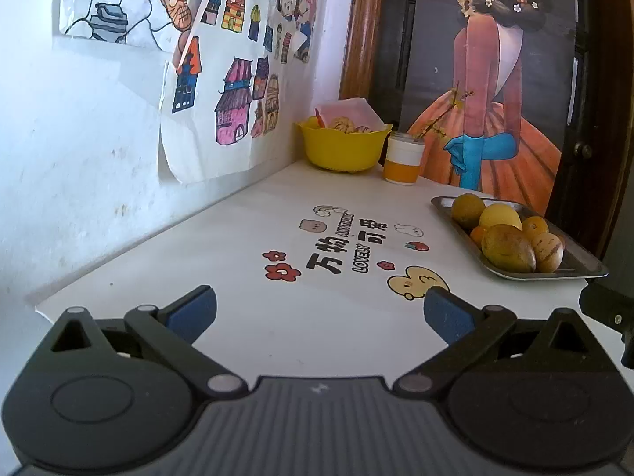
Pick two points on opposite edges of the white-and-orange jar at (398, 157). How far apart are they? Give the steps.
Real size ≈ 7.6 cm
Edge pixels: (386, 155), (420, 162)
Size in the image = sqrt((420 - 386)^2 + (162 - 155)^2) = 35 px
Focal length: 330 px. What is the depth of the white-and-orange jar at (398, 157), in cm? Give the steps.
Depth = focal length * real size / size in the image = 330 * 7.6 / 35 = 71.7 cm
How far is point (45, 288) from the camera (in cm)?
16.5
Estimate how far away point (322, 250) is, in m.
0.331
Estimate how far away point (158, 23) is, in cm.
22.7
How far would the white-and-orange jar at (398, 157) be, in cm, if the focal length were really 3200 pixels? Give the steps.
Depth = focal length * real size / size in the image = 3200 * 7.6 / 35 = 694.9 cm
